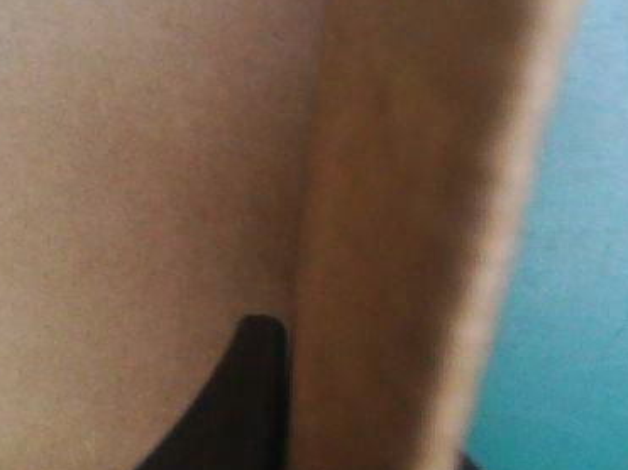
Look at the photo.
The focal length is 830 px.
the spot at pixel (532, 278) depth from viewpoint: 7.8 in
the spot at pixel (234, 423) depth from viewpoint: 3.5 in
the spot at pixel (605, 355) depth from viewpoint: 7.9 in
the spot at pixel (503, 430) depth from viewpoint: 8.2 in
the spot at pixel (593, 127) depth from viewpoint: 7.3 in
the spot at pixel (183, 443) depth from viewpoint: 3.4 in
